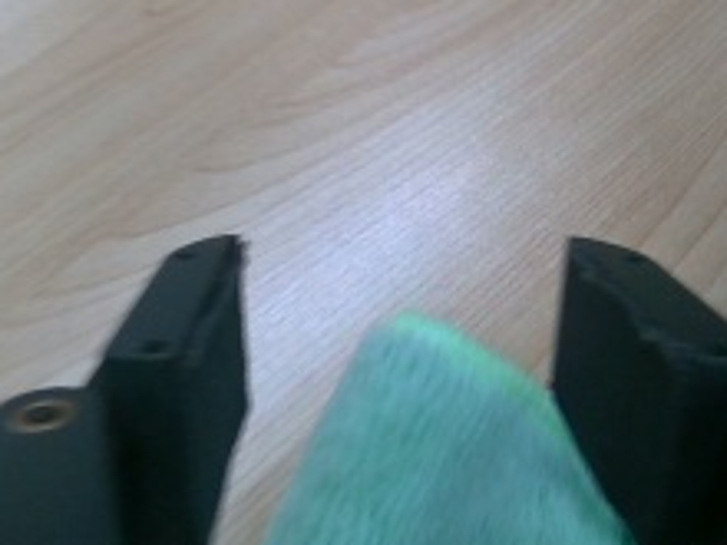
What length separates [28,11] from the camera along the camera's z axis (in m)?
0.212

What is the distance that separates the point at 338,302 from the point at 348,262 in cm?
1.2

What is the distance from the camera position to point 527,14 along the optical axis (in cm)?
23.5

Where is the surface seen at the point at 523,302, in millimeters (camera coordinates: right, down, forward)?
(43, 8, 195)

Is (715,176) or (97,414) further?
(715,176)

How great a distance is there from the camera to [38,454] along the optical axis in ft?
0.229

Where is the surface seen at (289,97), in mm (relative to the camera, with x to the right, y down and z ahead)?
(-22, -51, 211)

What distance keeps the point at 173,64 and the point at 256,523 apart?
13.1cm

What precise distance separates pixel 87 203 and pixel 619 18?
17.7cm

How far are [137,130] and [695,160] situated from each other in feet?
0.544

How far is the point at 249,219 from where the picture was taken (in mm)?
194

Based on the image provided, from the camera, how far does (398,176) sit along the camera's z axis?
205 millimetres

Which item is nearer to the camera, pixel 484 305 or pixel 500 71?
pixel 484 305

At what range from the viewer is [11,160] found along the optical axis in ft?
0.631

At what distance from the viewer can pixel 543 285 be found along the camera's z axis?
0.648ft

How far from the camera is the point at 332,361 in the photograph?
0.596 feet

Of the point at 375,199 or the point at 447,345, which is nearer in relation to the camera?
the point at 447,345
